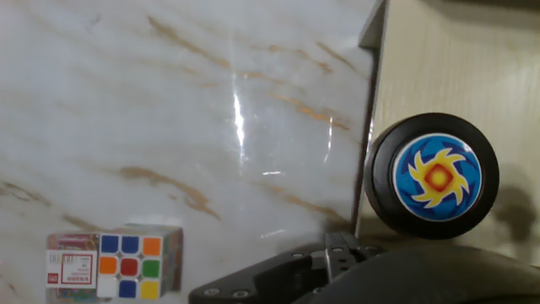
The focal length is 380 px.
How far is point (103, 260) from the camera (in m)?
0.329
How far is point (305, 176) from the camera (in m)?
0.384
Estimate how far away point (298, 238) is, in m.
0.382
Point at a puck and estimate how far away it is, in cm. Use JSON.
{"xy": [432, 170], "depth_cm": 21.9}
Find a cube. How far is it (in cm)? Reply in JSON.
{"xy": [139, 268], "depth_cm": 32.8}
